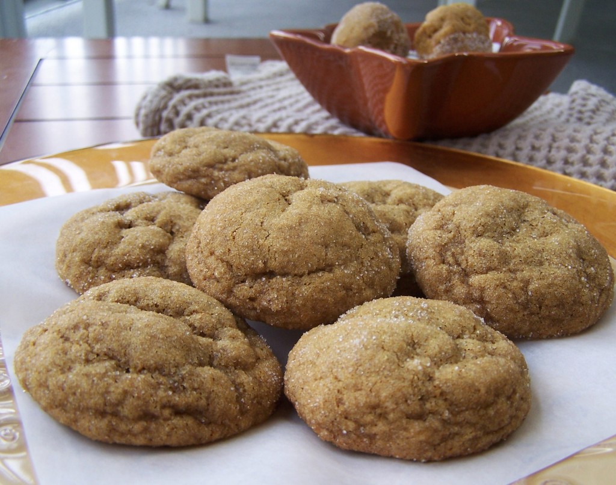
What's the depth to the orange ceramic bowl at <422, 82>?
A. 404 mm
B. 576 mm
A
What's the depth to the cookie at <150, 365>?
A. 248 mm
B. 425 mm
A
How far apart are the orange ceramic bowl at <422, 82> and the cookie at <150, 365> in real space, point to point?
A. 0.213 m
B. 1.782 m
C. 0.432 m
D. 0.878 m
A
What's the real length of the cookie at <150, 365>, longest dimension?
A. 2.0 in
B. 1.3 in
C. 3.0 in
C
